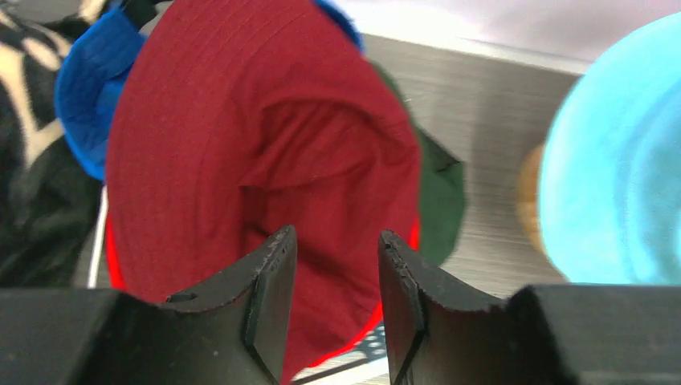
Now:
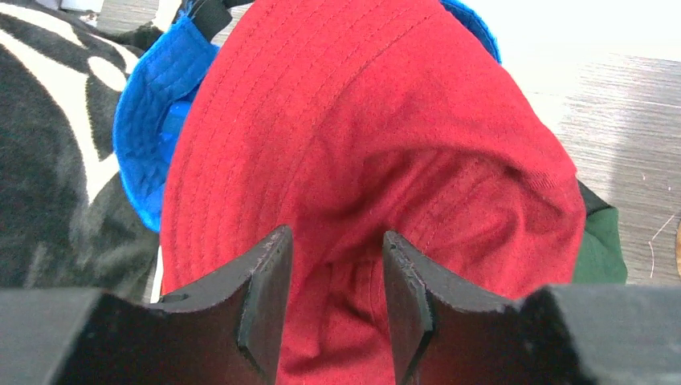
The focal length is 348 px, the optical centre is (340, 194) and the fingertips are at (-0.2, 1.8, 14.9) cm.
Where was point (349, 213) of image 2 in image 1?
[256, 153]
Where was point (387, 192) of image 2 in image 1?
[282, 135]
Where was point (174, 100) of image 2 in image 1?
[108, 78]
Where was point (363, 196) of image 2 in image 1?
[265, 139]
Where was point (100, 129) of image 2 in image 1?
[38, 101]
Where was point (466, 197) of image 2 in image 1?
[340, 139]
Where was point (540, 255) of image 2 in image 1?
[394, 180]
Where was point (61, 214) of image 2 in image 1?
[2, 176]
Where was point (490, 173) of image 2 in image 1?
[355, 121]
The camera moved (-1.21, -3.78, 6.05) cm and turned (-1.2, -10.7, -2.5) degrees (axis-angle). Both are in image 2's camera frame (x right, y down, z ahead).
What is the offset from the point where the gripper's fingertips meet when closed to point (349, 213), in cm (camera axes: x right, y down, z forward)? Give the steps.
Same point in image 1: (256, 153)
Lens distortion: small
Without the rotation = (256, 153) rotated by (1.2, 10.7, 2.5) degrees = (324, 145)
Parallax in y = 145 − 213 = -68 px
Pixels from centre = 145 − 194 = -49 px
Depth = (focal length × move down − pixels from centre × move ahead) / parallax = (348 × (-3.78) − (-49) × 6.05) / (-68) = (-1315.44 − (-296.45)) / (-68) = -1018.99 / (-68) = 15.0 cm
Right of the camera = (x − centre x) × depth / focal length = (349 − 340) × 15.0 / 348 = 0.4 cm
Down from the camera = (y − centre y) × depth / focal length = (213 − 194) × 15.0 / 348 = 0.8 cm
Offset = (right, down, depth) − fingertips = (0.4, 0.8, 15.0) − (-0.2, 1.8, 14.9) = (0.6, -1.0, 0.1) cm
Between the fingers? maybe
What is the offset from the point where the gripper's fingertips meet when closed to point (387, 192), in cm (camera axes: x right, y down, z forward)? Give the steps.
Same point in image 1: (282, 135)
Lens distortion: small
Without the rotation = (282, 135) rotated by (1.2, 10.7, 2.5) degrees = (350, 127)
Parallax in y = 127 − 192 = -65 px
Pixels from centre = 127 − 194 = -67 px
Depth = (focal length × move down − pixels from centre × move ahead) / parallax = (348 × (-3.78) − (-67) × 6.05) / (-65) = (-1315.44 − (-405.35)) / (-65) = -910.09 / (-65) = 14.0 cm
Right of the camera = (x − centre x) × depth / focal length = (387 − 340) × 14.0 / 348 = 1.9 cm
Down from the camera = (y − centre y) × depth / focal length = (192 − 194) × 14.0 / 348 = -0.1 cm
Offset = (right, down, depth) − fingertips = (1.9, -0.1, 14.0) − (-0.2, 1.8, 14.9) = (2.1, -1.9, -0.9) cm
Between the fingers? no
